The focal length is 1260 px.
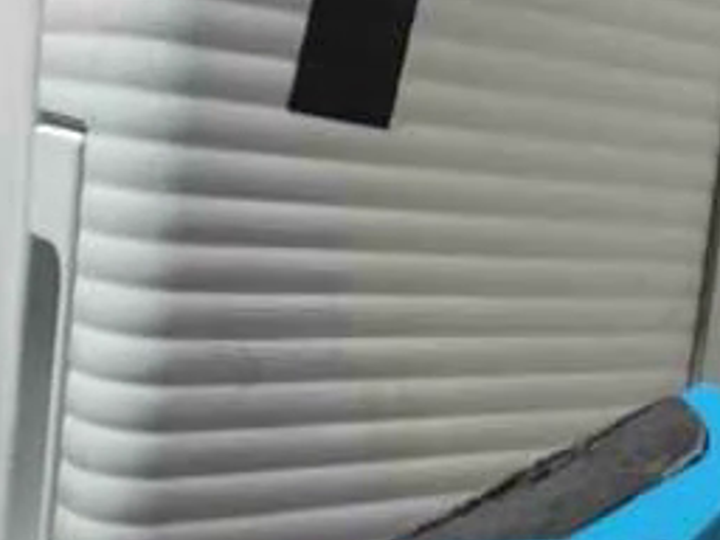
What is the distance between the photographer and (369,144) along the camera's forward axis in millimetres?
223

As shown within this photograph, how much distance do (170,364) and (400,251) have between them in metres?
0.045

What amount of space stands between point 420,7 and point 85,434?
0.302 feet

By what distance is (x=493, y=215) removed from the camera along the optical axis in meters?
0.237

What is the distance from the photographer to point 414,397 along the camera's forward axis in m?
0.236

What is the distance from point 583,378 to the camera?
251 millimetres

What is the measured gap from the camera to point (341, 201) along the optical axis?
0.223 metres

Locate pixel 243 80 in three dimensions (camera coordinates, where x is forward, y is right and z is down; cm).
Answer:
(21.1, -1.9, -3.1)

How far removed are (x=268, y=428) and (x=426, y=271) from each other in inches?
1.57

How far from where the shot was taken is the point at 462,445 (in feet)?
0.794

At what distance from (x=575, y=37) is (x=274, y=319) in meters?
0.078

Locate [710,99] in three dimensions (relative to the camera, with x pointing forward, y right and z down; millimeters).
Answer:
(253, 71, -35)

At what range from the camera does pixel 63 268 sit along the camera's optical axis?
215mm

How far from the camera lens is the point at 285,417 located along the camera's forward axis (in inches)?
8.86

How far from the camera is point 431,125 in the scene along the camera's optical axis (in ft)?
0.749

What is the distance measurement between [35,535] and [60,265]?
46 millimetres

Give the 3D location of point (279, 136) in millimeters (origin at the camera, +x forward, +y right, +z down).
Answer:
(215, -13, -22)

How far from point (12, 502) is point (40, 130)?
6.2 centimetres
